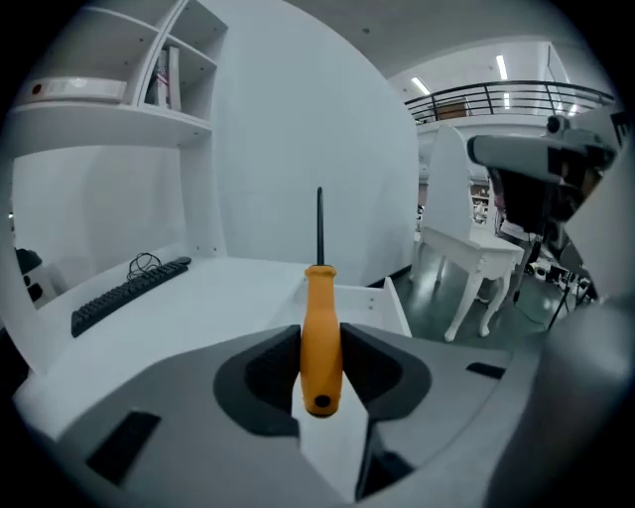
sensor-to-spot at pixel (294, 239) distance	94.5 centimeters
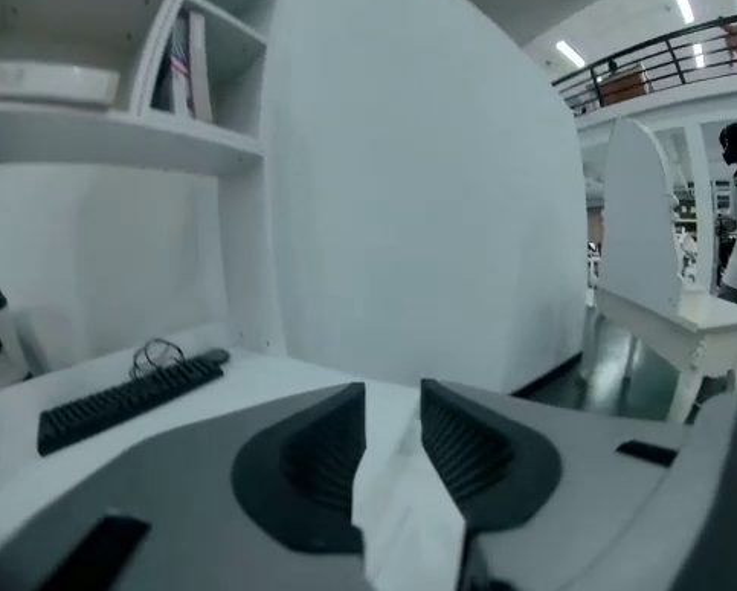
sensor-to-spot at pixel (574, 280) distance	143.0 centimeters
